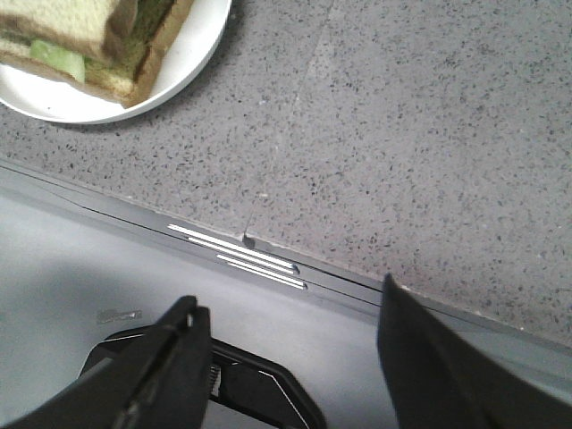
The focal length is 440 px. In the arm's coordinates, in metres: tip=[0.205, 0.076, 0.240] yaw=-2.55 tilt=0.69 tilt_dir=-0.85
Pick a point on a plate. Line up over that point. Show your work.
Plate: at (38, 97)
Where the gripper would land: (336, 347)
Offset right in the image: about -0.177 m
Offset up in the image: about 0.154 m
Image right, in the arm's axes = (cos(yaw), sin(yaw)) = (cos(-2.55), sin(-2.55)) = (-0.830, -0.558)
Image up, in the arm's axes = (-sin(yaw), cos(yaw)) = (0.558, -0.830)
Move = offset right * image right + offset up * image up = -0.177 * (-0.830, -0.558) + 0.154 * (0.558, -0.830) = (0.233, -0.029) m
New position = tip + move = (0.205, 0.076) + (0.233, -0.029) = (0.438, 0.047) m
Length of the move = sqrt(0.233^2 + (-0.029)^2) = 0.235 m
Lined up already (within 0.02 m)? 0.235 >= 0.02, so no
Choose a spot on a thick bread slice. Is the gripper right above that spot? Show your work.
Thick bread slice: at (90, 27)
Where the gripper would land: (336, 347)
Offset right in the image: about -0.112 m
Offset up in the image: about 0.160 m
Image right, in the arm's axes = (cos(yaw), sin(yaw)) = (cos(-2.55), sin(-2.55)) = (-0.830, -0.558)
Image up, in the arm's axes = (-sin(yaw), cos(yaw)) = (0.558, -0.830)
Move = offset right * image right + offset up * image up = -0.112 * (-0.830, -0.558) + 0.160 * (0.558, -0.830) = (0.182, -0.070) m
New position = tip + move = (0.205, 0.076) + (0.182, -0.070) = (0.387, 0.006) m
Length of the move = sqrt(0.182^2 + (-0.070)^2) = 0.195 m
Lined up (within 0.02 m)? 0.195 >= 0.02, so no
